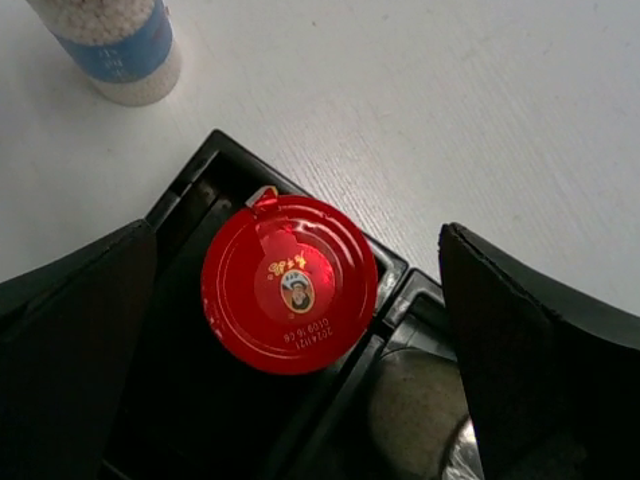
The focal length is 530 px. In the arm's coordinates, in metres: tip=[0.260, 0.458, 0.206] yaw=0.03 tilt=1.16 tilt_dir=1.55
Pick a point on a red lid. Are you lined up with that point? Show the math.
Red lid: pixel (289, 274)
Spot straight below the gripper: (288, 255)
Offset right in the image ~ 0.001 m
Offset up in the image ~ -0.007 m
Image right, in the arm's axes = (cos(yaw), sin(yaw)) = (cos(0.03), sin(0.03)) = (1.000, 0.030)
Image up, in the arm's axes = (-sin(yaw), cos(yaw)) = (-0.030, 1.000)
Move = offset right * image right + offset up * image up = 0.001 * (1.000, 0.030) + (-0.007) * (-0.030, 1.000) = (0.001, -0.007) m
Target = tip + move = (0.260, 0.458) + (0.001, -0.007) = (0.261, 0.451) m
Distance to move = sqrt(0.001**2 + (-0.007)**2) = 0.007 m
Lined up (within 0.02 m)? 0.007 < 0.02, so yes
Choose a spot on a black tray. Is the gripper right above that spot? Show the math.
Black tray: pixel (206, 422)
Spot straight below the gripper: (288, 255)
Offset right in the image ~ -0.038 m
Offset up in the image ~ -0.080 m
Image right, in the arm's axes = (cos(yaw), sin(yaw)) = (cos(0.03), sin(0.03)) = (1.000, 0.030)
Image up, in the arm's axes = (-sin(yaw), cos(yaw)) = (-0.030, 1.000)
Move = offset right * image right + offset up * image up = -0.038 * (1.000, 0.030) + (-0.080) * (-0.030, 1.000) = (-0.036, -0.081) m
Target = tip + move = (0.260, 0.458) + (-0.036, -0.081) = (0.224, 0.377) m
Distance to move = sqrt((-0.036)**2 + (-0.081)**2) = 0.089 m
Lined up (within 0.02 m)? 0.089 >= 0.02, so no
